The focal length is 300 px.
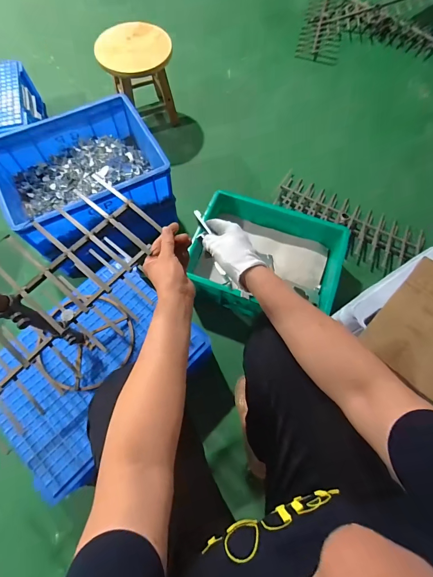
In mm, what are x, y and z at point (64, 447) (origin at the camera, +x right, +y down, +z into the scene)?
(-323, 337, 632)

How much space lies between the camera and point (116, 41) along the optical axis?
3.053 feet

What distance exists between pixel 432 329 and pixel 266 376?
0.392 meters

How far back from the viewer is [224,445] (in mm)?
785

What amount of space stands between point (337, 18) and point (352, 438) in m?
1.650

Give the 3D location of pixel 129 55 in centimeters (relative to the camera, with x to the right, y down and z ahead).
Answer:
(-26.8, -72.2, 92.4)

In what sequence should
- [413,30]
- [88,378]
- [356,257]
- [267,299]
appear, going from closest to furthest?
[267,299] < [88,378] < [356,257] < [413,30]

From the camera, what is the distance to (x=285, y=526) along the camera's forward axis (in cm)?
26.0

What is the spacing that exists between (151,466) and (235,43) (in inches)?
74.92

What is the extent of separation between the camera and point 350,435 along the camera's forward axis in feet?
1.182

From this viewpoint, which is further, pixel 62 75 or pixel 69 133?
pixel 62 75

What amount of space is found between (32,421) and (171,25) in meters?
1.855

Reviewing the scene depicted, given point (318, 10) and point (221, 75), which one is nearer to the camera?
point (318, 10)

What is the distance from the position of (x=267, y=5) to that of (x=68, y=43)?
3.152 ft

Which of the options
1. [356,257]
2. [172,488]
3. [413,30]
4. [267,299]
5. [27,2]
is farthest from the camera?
[27,2]

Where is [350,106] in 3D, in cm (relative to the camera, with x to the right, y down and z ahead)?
(58.4, -79.3, 129.9)

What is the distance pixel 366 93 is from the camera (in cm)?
128.4

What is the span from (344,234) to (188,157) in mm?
622

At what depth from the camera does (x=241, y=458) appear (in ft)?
2.532

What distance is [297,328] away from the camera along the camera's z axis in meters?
0.399

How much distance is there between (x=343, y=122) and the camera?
4.281 feet

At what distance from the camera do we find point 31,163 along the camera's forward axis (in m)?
0.823

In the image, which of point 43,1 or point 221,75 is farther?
point 221,75
